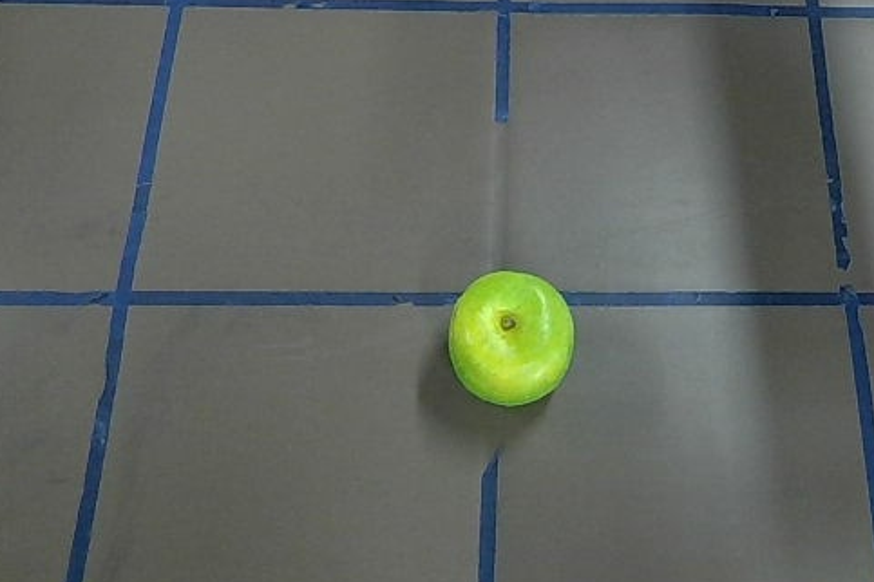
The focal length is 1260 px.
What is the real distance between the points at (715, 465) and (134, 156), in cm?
45.9
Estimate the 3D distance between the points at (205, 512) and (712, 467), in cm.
31.5
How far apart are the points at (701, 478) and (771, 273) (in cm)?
15.0
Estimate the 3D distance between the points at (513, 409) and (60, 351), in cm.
29.8
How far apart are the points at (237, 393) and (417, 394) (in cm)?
11.6
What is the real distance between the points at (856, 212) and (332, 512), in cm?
40.8
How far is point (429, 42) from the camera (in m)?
0.950
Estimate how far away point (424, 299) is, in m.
0.851
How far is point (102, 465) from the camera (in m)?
0.786
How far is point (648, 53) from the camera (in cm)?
95.3
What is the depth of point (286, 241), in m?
0.866
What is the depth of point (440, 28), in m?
0.956
